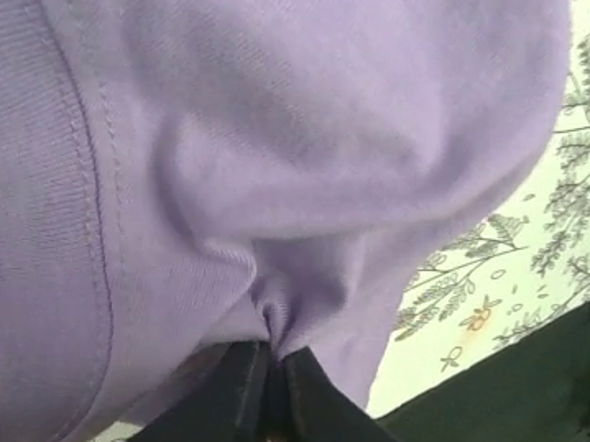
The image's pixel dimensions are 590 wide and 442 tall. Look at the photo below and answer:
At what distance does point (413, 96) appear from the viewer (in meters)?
0.141

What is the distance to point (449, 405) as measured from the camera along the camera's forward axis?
0.761 ft

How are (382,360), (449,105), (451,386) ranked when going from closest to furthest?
1. (449,105)
2. (382,360)
3. (451,386)

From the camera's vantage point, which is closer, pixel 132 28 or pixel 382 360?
pixel 132 28

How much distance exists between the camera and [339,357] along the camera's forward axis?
16.3 centimetres

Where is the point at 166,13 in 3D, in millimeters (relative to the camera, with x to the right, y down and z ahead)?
(-21, -34, 108)

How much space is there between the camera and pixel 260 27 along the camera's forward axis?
11.6cm

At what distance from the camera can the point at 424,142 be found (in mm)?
142

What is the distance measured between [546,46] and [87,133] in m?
0.112

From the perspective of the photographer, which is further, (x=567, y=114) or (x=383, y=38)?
(x=567, y=114)

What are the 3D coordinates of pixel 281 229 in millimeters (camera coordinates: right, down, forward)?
(-3, 2, 127)

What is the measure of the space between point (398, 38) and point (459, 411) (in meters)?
0.152

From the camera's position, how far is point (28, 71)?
0.100m

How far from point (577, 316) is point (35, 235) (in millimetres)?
225

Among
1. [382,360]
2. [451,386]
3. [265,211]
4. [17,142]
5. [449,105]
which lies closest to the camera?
[17,142]

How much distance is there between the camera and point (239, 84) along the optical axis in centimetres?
11.8

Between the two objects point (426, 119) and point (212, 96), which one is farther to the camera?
point (426, 119)

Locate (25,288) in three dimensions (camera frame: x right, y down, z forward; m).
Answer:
(-0.045, 0.011, 0.105)

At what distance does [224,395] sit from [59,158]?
0.046m

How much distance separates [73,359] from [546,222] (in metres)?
0.167

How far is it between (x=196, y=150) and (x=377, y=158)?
0.040 m

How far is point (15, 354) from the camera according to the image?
4.19 inches

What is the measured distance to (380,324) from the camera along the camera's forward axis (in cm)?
17.5
